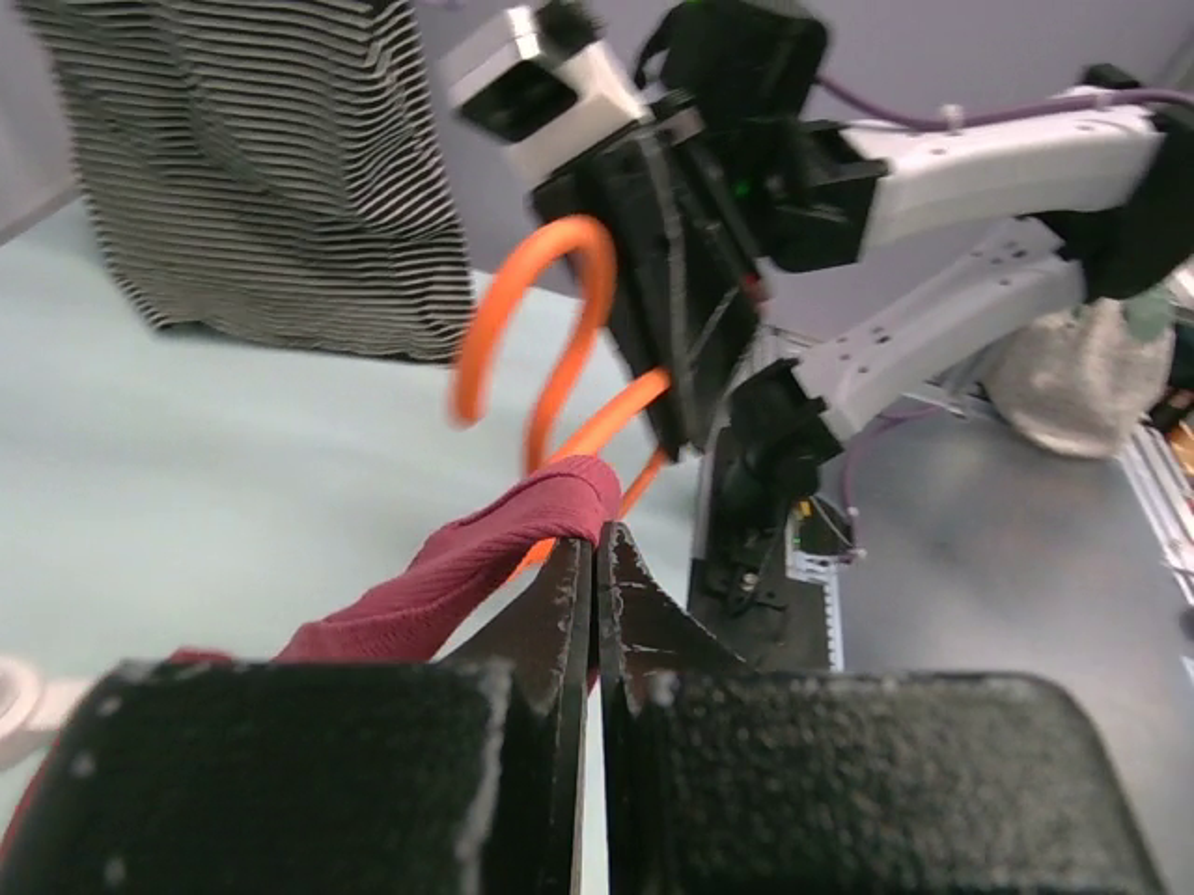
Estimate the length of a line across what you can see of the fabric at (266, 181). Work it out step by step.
Real size ≈ 34.8 cm
Opposite edges: (81, 181), (446, 181)
Apparent size = 446 - 81 = 365 px
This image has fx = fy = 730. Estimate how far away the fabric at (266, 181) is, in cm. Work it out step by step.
Depth = focal length · real size / apparent size = 730 · 34.8 / 365 = 69.6 cm
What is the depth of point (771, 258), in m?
0.390
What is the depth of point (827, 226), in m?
0.382
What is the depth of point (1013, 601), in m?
0.666
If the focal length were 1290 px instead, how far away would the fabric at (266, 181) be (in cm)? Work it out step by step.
Depth = focal length · real size / apparent size = 1290 · 34.8 / 365 = 123.0 cm
